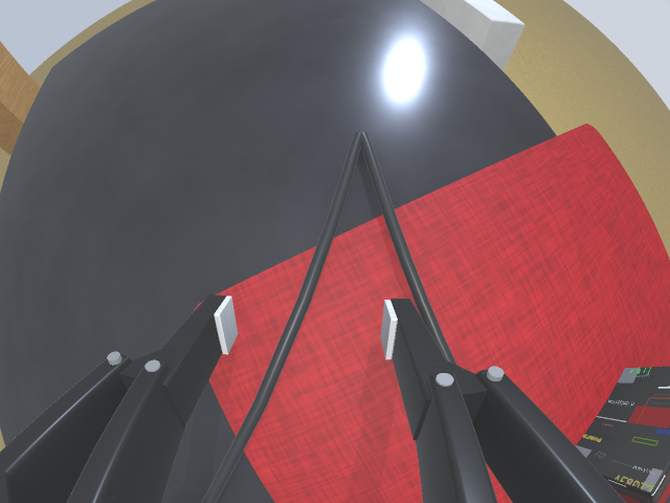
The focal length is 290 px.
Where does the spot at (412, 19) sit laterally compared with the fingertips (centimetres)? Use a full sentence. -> The TCP must translate sideways to align with the spot at (412, 19), by 8.3 cm to the right.
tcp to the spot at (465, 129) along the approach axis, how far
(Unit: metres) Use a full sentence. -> Along the tool axis, the spot at (465, 129) sits beyond the tool tip by 0.070 m.
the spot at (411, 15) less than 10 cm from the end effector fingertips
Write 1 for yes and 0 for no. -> 0
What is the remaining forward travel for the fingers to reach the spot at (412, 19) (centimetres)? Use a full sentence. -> To be level with the spot at (412, 19), the gripper must still advance 15.6 cm.
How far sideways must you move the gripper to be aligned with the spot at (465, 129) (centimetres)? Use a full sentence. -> The arm's lateral step to align the jaws with the spot at (465, 129) is 9.1 cm to the right.
